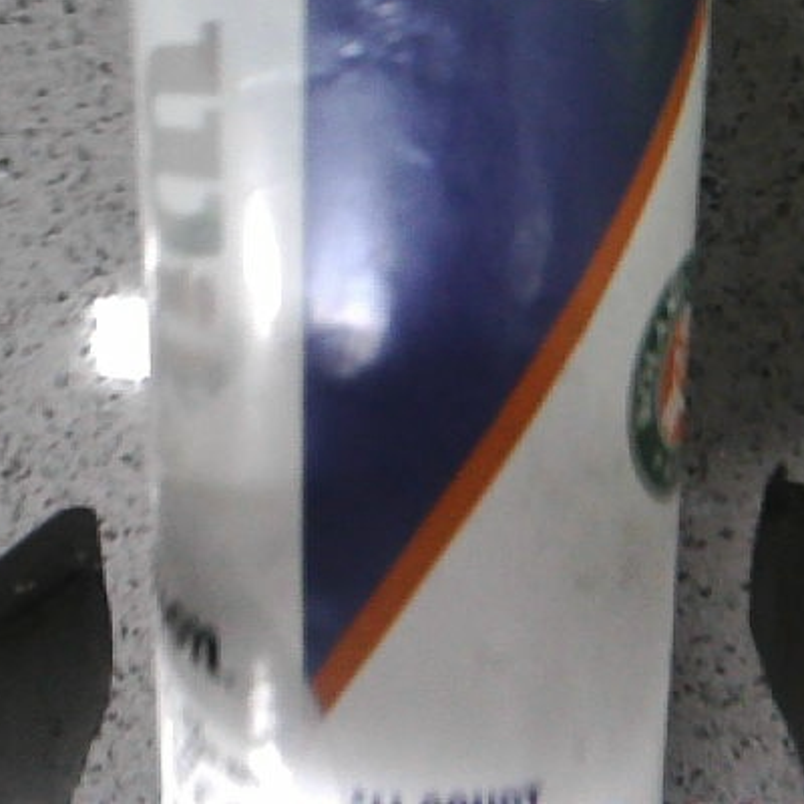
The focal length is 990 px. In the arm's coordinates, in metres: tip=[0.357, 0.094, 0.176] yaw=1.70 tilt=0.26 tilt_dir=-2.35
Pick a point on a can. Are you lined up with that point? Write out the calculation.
Can: pixel (421, 55)
Going straight down, the gripper lands at: (437, 570)
Offset right in the image ≈ 0.003 m
Offset up in the image ≈ 0.056 m
Image right, in the arm's axes = (cos(yaw), sin(yaw)) = (cos(1.70), sin(1.70)) = (-0.129, 0.992)
Image up, in the arm's axes = (-sin(yaw), cos(yaw)) = (-0.992, -0.129)
Move = offset right × image right + offset up × image up = 0.003 × (-0.129, 0.992) + 0.056 × (-0.992, -0.129) = (-0.056, -0.004) m
Goal = tip + move = (0.357, 0.094) + (-0.056, -0.004) = (0.301, 0.090) m
Distance to move = √((-0.056)² + (-0.004)²) = 0.056 m
Lined up (within 0.02 m)? 0.056 ≥ 0.02, so no
